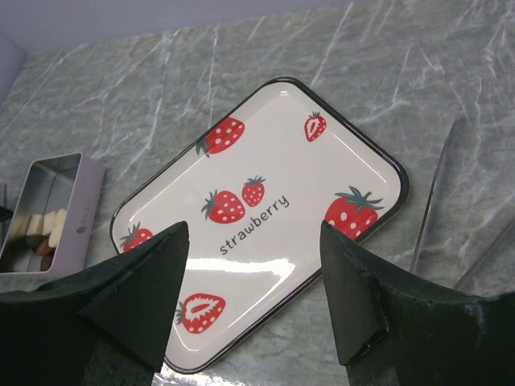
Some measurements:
**Question:** 50 centimetres forward along the gripper axis — would that still leave it short of the cream strawberry-print tray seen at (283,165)?
A) No B) Yes
**Answer:** A)

**Question:** Which direction, left or right, aligns the end effector with the cream strawberry-print tray?
A) right B) left
**Answer:** A)

